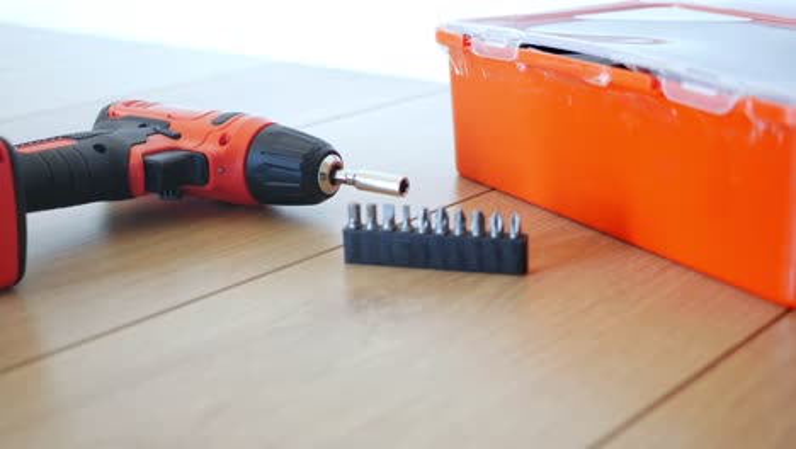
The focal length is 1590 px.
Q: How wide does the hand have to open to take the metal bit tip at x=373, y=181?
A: 1.0 cm
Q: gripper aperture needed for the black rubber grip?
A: 3.4 cm
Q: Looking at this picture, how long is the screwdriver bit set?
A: 8.6 cm
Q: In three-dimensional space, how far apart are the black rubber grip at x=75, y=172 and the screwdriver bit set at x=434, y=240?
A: 18.7 cm
